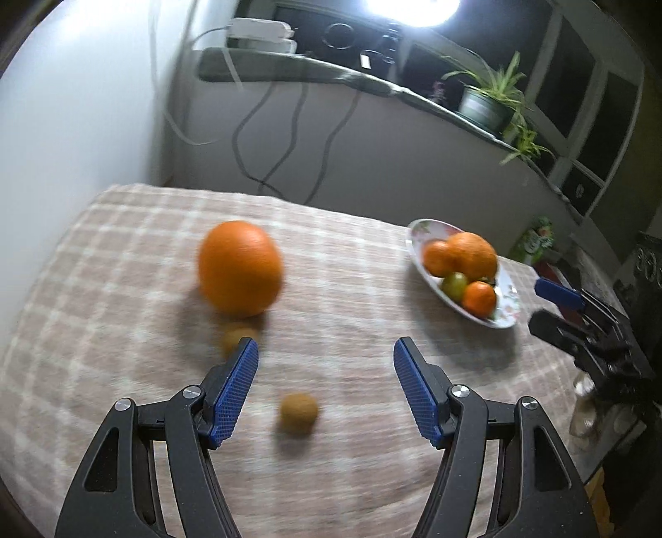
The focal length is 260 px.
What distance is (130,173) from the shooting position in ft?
1.071

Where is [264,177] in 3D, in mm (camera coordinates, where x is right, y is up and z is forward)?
(-142, 224, 546)

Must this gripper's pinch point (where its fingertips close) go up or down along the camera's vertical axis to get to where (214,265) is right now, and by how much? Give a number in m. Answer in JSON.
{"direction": "up", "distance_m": 0.041}

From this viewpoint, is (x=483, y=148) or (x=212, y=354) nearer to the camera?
(x=212, y=354)

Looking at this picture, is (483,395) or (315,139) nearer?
(483,395)

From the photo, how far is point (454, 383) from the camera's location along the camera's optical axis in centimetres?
19.3

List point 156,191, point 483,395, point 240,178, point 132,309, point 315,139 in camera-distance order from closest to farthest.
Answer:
point 132,309, point 483,395, point 156,191, point 315,139, point 240,178

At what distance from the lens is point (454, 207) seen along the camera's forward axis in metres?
0.668

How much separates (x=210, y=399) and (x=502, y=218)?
93.8cm

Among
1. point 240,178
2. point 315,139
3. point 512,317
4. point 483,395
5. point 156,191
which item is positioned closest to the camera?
point 483,395

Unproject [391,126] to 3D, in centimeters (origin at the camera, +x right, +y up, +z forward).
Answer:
(14.9, 33.6, 49.5)

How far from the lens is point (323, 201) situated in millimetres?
634

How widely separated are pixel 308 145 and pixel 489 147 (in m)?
0.488

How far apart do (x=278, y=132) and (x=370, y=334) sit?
1.513 feet

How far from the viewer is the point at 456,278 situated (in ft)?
0.800

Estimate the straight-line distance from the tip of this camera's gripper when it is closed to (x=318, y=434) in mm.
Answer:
67

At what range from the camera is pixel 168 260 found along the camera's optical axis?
0.652ft

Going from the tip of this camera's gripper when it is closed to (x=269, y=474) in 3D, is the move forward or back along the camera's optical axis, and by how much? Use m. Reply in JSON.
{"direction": "back", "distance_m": 0.018}

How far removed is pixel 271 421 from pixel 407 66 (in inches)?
56.35

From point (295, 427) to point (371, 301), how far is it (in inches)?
5.57

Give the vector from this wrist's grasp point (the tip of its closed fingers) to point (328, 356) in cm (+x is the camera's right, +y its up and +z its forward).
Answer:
(0.2, -2.7, 5.4)

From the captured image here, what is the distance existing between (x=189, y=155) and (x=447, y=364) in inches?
24.80

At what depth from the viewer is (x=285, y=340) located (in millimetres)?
184

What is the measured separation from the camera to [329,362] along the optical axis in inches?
7.13

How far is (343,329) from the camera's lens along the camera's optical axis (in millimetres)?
206

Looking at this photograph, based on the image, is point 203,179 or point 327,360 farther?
point 203,179

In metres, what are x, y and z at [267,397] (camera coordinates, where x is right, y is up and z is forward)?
(-0.038, -0.080, 0.149)
